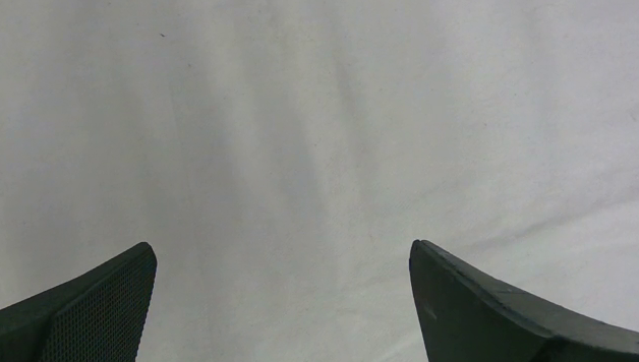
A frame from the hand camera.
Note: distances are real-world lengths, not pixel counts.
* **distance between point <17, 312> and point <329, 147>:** 0.189 metres.
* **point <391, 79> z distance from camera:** 0.262 metres.
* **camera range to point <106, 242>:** 0.228 metres.
